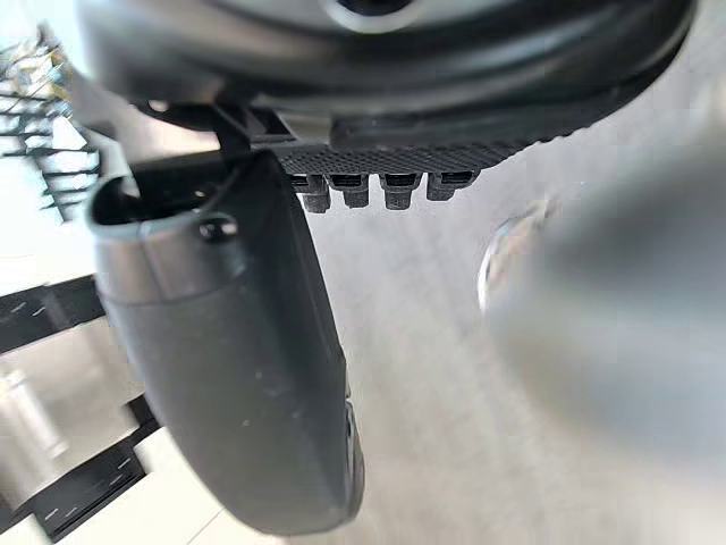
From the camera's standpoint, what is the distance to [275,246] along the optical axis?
0.170 ft

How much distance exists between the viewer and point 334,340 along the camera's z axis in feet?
0.24

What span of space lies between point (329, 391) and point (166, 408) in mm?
27

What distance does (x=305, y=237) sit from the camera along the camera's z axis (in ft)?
0.21

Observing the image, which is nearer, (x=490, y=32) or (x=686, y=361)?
(x=490, y=32)

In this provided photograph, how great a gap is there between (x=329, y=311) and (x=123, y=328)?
36 millimetres

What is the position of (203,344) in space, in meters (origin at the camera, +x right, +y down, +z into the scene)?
(-0.024, 0.009, 0.049)

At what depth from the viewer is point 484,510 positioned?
2.537ft

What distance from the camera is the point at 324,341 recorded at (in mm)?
64

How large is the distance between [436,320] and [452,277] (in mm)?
103

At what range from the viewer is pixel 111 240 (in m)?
0.04

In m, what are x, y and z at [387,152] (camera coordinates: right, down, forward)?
(0.004, -0.025, 0.069)

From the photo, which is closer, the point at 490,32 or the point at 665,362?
the point at 490,32

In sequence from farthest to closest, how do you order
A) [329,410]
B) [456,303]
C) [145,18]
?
[456,303], [329,410], [145,18]

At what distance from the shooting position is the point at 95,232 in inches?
1.68

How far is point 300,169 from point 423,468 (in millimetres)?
918

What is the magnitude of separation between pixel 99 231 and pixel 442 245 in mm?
643

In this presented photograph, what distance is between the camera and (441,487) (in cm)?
82.6

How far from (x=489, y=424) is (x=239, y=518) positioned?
0.74m

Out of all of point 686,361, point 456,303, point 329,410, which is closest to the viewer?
point 329,410

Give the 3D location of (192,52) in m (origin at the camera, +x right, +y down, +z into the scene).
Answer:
(-0.020, -0.026, 0.040)

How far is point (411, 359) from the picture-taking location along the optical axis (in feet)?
2.54

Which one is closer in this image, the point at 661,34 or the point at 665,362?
the point at 661,34
